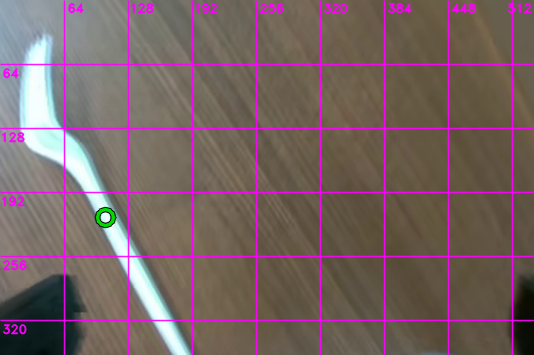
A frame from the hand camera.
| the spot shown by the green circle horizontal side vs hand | left |
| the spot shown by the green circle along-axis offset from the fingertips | 12 centimeters |
